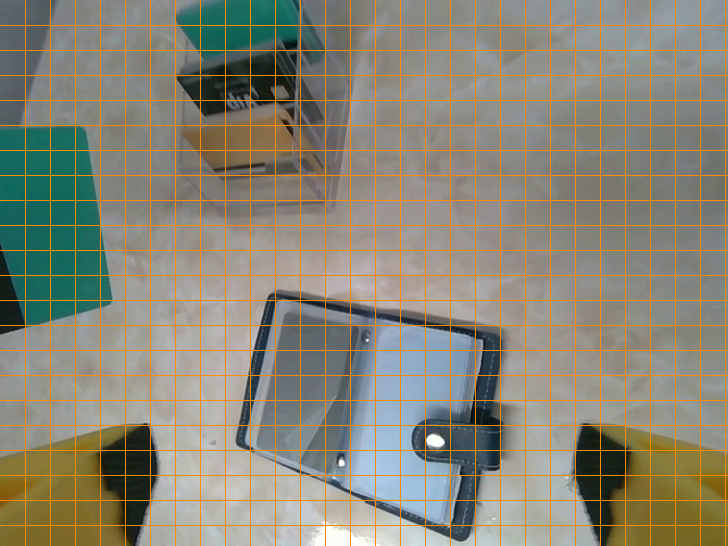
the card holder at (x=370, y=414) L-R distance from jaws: Right by 3 millimeters
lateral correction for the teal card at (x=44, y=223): Left
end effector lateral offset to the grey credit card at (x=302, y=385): Left by 38 millimeters
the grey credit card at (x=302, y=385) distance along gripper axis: 146 millimeters
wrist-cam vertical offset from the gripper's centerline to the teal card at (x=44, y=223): Up by 17 millimeters
